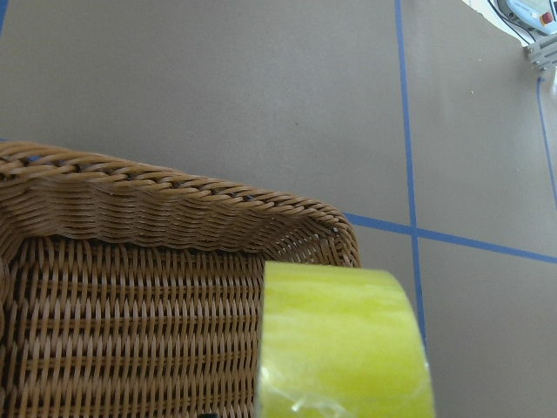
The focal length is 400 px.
Question: Please tell me the depth of the tape near [343, 340] as seen from the camera. Round it.
Answer: 12cm

Question: Please tell me the depth of the spot at pixel [286, 134] as seen from the camera. Round it.
Answer: 37cm

Question: Please tell me the depth of the spot at pixel [303, 337] as seen from the camera. Round it.
Answer: 12cm

Question: Please tell me the depth of the spot at pixel [243, 385] as seen from the camera. Round it.
Answer: 28cm

Question: Please tell me the depth of the spot at pixel [327, 286] as seen from the camera. Round it.
Answer: 14cm

Question: Please tell me the depth of the spot at pixel [203, 367] as seen from the camera. Round it.
Answer: 27cm

Question: How far away from the viewer does the spot at pixel [322, 178] sit? Round it.
Answer: 38cm

